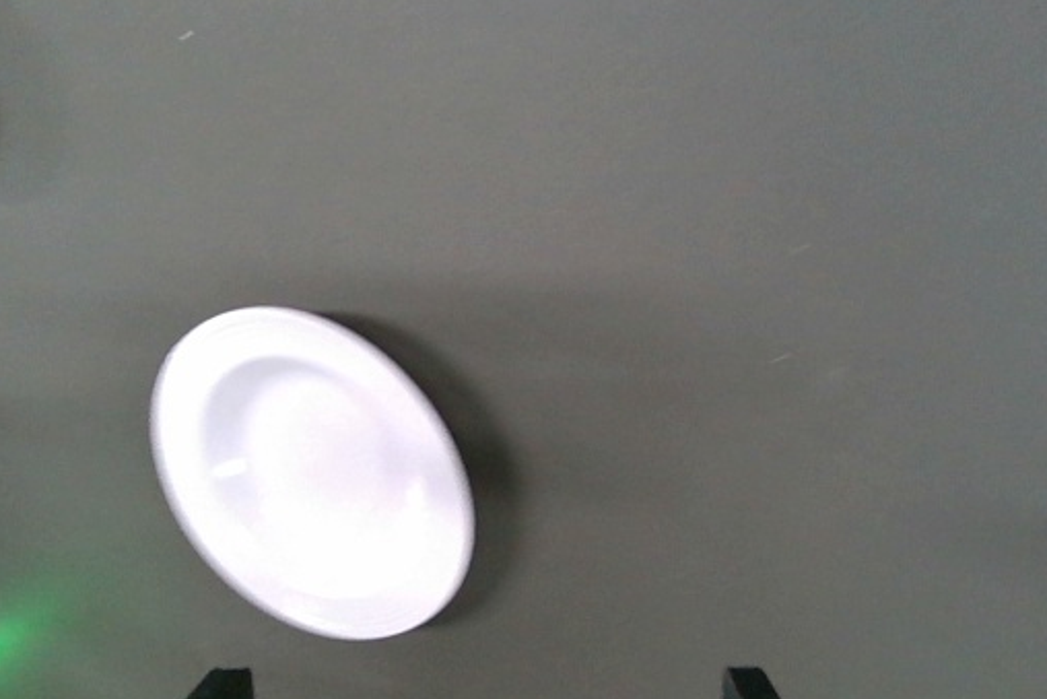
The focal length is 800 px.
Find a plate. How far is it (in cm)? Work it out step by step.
Position in the image: (310, 471)
Edges: (179, 341), (443, 605)
Size in the image = √((443 − 179)² + (605 − 341)²) = 373 px
Real size ≈ 21.9 cm
Depth = focal length × real size / size in the image = 800 × 21.9 / 373 = 47.0 cm
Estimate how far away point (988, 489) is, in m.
0.37
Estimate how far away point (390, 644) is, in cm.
54.9
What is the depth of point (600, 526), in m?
0.45
